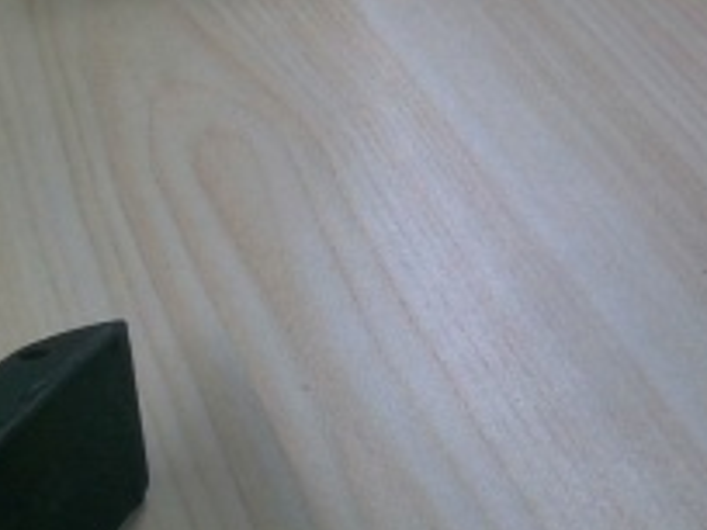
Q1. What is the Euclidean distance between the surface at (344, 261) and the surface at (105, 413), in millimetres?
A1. The distance is about 35 millimetres.

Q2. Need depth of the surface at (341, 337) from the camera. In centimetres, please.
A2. It's 8.5 centimetres away.

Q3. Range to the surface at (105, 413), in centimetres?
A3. Its depth is about 6.4 centimetres.

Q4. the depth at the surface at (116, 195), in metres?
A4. The camera is 0.098 metres from the surface at (116, 195).

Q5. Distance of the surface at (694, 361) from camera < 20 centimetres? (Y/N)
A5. Y

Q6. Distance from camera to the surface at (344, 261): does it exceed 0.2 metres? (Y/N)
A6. N

